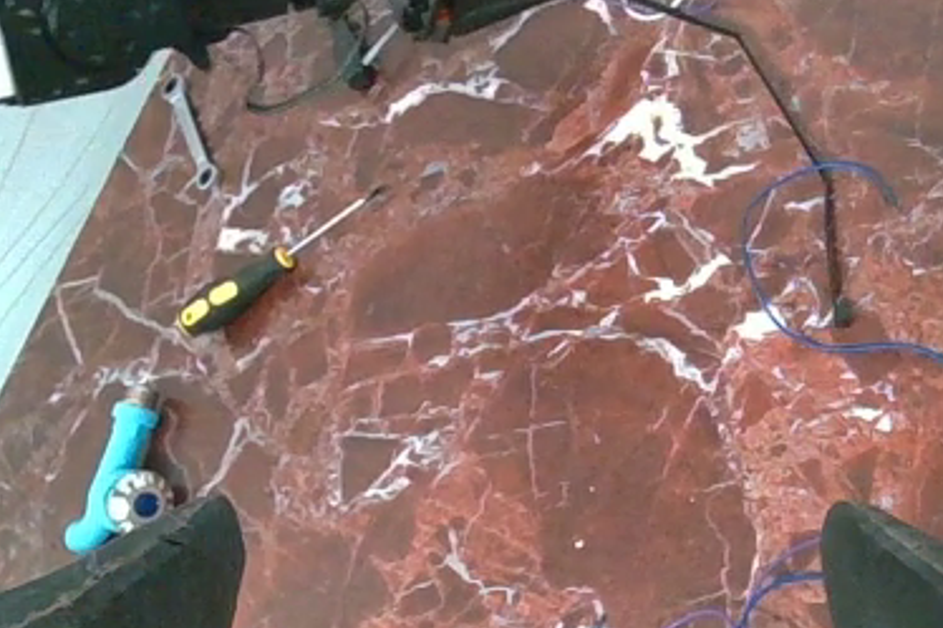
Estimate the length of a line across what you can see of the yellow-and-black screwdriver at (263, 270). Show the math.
Real size ≈ 15.1 cm
Edge pixels: (182, 332), (376, 187)
Apparent size = √((376 - 182)² + (332 - 187)²) = 242 px
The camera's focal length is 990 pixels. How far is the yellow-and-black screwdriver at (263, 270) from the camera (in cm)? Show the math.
Distance from the camera = focal length × real size / apparent size = 990 × 15.1 / 242 = 61.8 cm
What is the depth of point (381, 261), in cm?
56.5
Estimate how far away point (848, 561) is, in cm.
13.5
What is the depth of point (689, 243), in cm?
45.3
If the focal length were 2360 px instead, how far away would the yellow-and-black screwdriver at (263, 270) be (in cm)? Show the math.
Distance from the camera = focal length × real size / apparent size = 2360 × 15.1 / 242 = 147.3 cm
